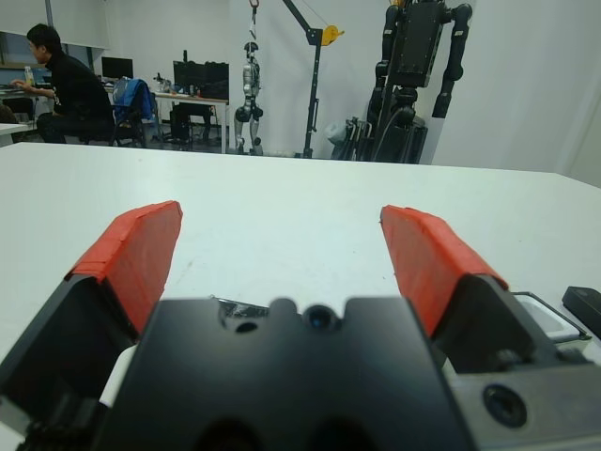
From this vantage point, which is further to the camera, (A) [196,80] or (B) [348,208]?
(A) [196,80]

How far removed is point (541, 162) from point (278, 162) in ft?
10.964

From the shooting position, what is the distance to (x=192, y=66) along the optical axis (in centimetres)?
271.0

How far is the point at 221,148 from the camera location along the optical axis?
9.932ft

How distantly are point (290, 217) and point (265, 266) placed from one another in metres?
0.111

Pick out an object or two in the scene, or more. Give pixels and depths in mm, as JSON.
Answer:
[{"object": "seated person", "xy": [66, 89], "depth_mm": 1640}, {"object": "stand", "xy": [418, 56], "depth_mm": 1567}]

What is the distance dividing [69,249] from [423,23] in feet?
6.437

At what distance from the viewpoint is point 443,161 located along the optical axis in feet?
9.040

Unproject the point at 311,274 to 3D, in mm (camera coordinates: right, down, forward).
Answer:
(23, 31, 237)

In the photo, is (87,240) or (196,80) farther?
(196,80)

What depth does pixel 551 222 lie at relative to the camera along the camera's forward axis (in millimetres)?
410

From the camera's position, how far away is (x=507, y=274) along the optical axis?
0.266m

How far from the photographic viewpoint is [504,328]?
0.067 m

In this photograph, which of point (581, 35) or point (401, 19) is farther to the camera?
point (581, 35)

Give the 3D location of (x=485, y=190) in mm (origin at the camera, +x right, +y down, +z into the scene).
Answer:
(387, -90, 538)

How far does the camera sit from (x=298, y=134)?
2695mm

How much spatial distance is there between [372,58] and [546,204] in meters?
2.515

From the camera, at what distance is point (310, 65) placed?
97.30 inches
